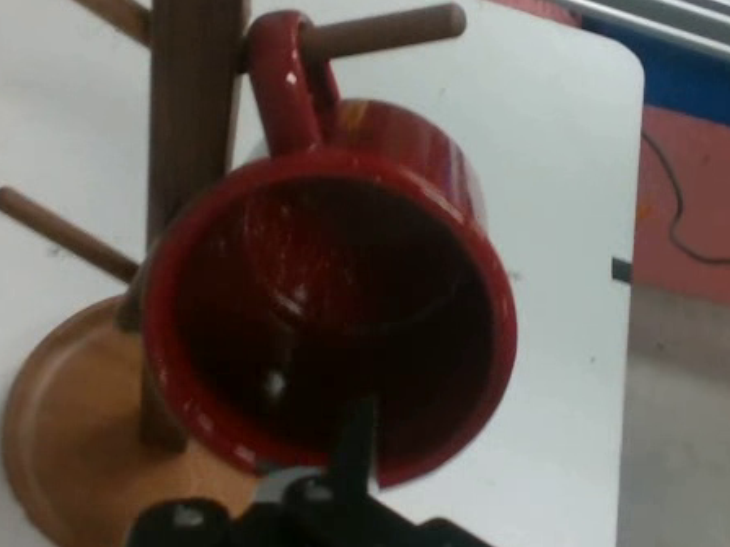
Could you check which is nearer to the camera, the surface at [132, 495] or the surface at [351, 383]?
surface at [351, 383]
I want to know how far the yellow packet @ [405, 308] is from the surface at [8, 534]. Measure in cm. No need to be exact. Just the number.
Not found.
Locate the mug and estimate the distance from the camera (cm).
[312, 293], 34 cm
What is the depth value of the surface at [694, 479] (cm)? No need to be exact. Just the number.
114
